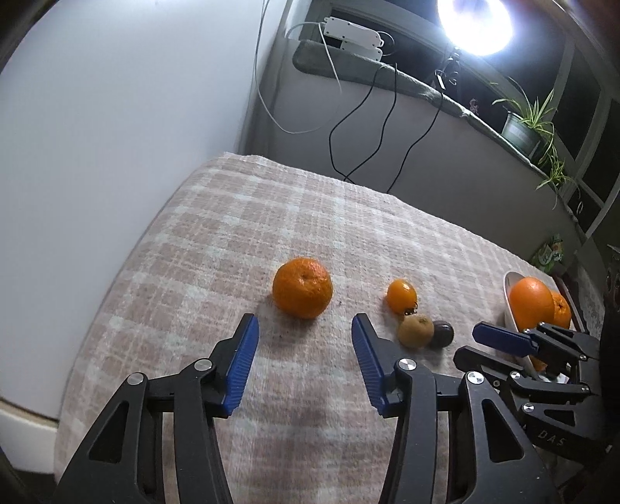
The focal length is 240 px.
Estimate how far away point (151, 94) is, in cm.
12.3
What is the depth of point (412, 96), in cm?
40.6
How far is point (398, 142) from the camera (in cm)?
49.1
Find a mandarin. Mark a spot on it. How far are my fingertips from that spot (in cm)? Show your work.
Where the fingertips would meet: at (305, 320), depth ≈ 13.1 cm
Mandarin: at (302, 287), depth ≈ 14.2 cm
Ahead = object depth - fingertip depth = 14.2 - 13.1 = 1.1 cm
Right of the fingertips ≈ -0.1 cm
Down from the fingertips ≈ -1.7 cm
Straight-line distance = sqrt(ahead^2 + right^2 + down^2) = sqrt(1.1^2 + (-0.1)^2 + (-1.7)^2) = 2.0 cm
